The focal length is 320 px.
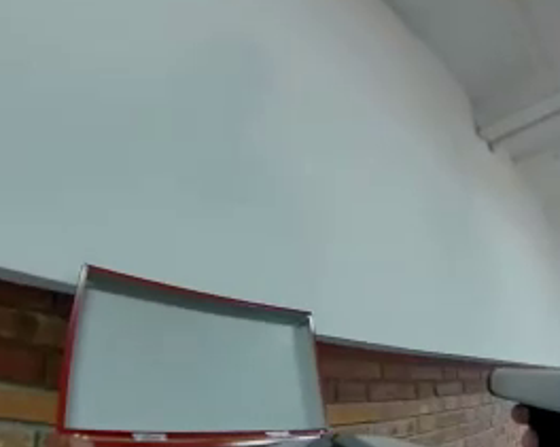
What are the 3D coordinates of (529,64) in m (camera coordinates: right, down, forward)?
(1.592, -1.142, 1.683)

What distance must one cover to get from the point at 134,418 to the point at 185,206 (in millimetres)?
313

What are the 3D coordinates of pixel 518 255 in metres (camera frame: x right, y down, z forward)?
(1.461, 0.155, 1.634)

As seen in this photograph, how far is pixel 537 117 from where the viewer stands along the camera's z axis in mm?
1615

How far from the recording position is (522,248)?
1752 millimetres

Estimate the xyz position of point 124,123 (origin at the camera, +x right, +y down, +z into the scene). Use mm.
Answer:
(-248, -161, 497)

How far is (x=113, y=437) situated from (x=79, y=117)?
0.437m

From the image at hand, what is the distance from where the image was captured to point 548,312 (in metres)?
1.814

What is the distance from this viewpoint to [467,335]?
0.924 meters

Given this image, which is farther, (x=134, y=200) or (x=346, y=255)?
(x=346, y=255)

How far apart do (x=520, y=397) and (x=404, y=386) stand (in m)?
0.814

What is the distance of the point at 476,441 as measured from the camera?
101.1cm

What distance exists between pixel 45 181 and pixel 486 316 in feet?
4.552

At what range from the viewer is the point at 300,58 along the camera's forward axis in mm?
843

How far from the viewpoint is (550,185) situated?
2.599m

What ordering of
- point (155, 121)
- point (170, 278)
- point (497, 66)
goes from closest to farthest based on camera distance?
point (170, 278) < point (155, 121) < point (497, 66)

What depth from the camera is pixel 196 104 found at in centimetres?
59.0

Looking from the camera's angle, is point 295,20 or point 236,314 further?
point 295,20

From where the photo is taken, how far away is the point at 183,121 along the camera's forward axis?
0.562m

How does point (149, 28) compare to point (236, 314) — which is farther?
point (149, 28)

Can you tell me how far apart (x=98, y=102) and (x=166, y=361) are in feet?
1.326

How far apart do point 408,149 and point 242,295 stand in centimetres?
83.8

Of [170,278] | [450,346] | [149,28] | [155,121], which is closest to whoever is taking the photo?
[170,278]
